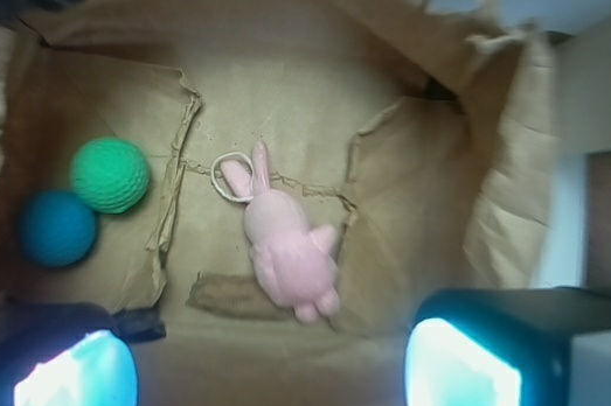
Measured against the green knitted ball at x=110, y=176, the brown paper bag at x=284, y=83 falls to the right in the image.
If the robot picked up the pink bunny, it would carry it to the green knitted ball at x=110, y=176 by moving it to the left in the frame.
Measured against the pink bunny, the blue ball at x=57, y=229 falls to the left in the image.
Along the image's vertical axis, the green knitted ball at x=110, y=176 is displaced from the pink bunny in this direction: up.
